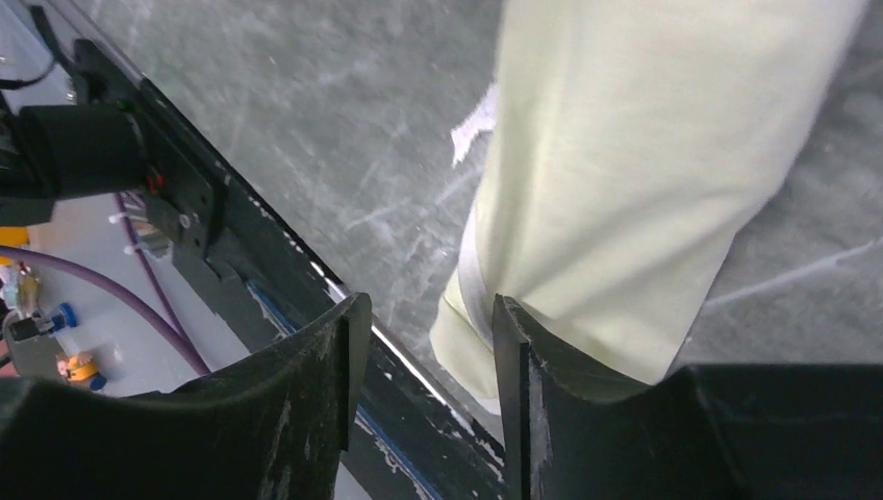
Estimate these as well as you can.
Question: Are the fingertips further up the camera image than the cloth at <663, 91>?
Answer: No

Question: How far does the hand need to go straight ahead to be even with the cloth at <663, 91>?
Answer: About 3.9 cm

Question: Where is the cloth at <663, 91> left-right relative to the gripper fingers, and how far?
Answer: Right: 6.9 cm

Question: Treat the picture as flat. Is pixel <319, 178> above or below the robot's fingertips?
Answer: Above

